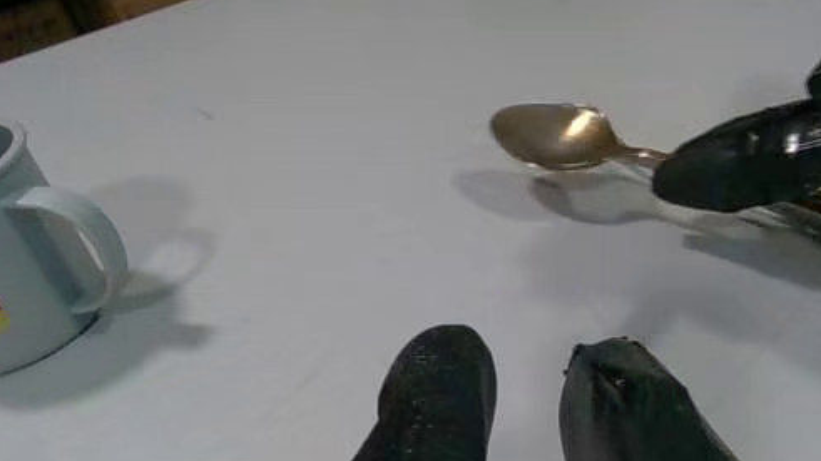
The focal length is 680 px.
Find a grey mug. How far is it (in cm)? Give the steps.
Position in the image: (27, 261)
Edges: (28, 151), (28, 363)
Size in pixels = 363 - 151 = 212 px
Actual size: about 8.5 cm
Distance = focal length * actual size / size in pixels = 680 * 8.5 / 212 = 27.3 cm
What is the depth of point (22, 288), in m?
0.26
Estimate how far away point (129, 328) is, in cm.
29.1
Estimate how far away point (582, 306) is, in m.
0.27
